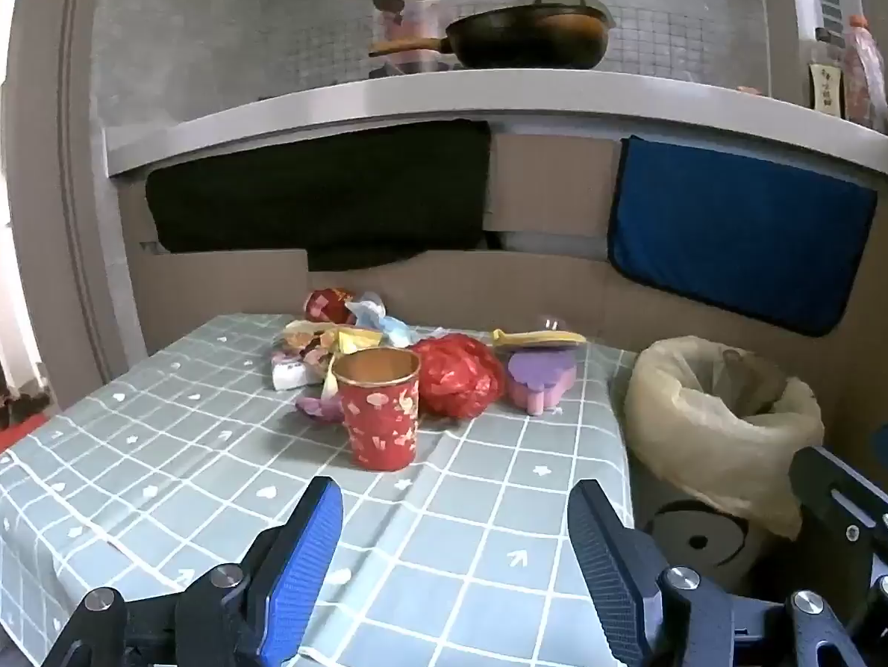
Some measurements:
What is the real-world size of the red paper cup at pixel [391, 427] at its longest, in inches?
3.8 inches

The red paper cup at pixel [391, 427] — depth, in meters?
0.328 meters

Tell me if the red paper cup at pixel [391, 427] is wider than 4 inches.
No

